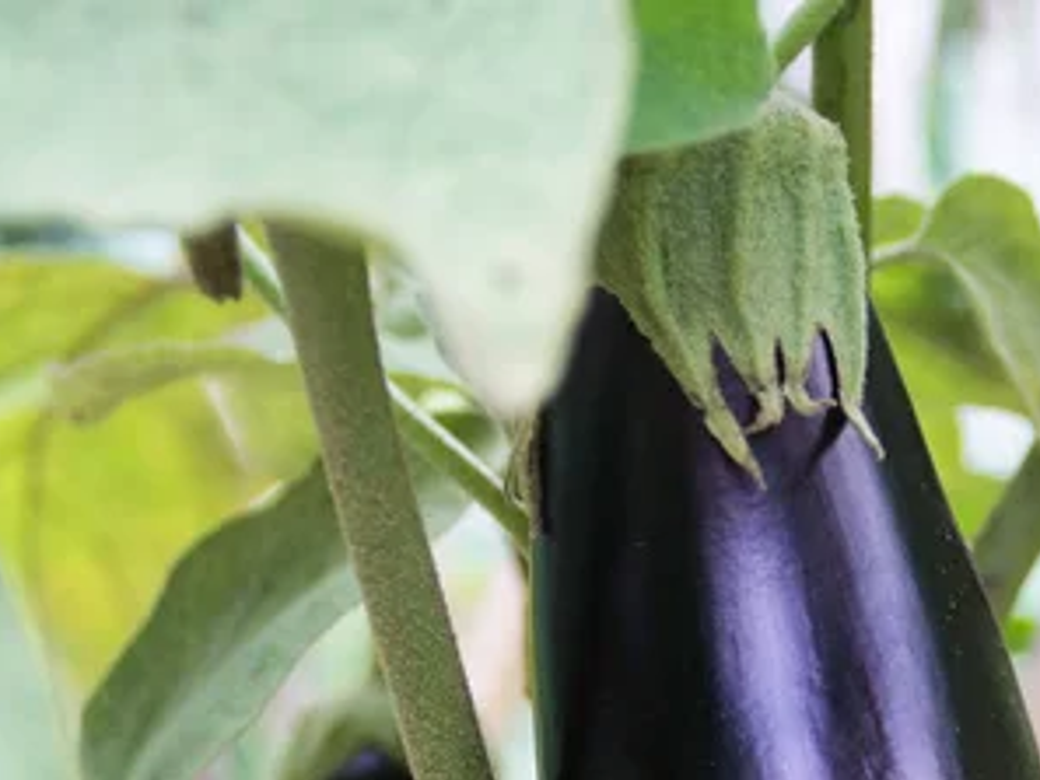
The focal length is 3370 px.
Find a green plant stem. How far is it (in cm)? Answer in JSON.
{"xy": [435, 750], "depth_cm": 58.6}
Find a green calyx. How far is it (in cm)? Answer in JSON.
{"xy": [744, 267], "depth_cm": 58.9}
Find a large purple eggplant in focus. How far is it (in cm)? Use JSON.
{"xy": [782, 750], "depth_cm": 58.5}
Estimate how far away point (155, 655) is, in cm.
76.3
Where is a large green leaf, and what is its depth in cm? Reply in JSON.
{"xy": [222, 645], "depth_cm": 75.1}
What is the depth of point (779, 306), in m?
0.601
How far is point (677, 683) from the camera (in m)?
0.588
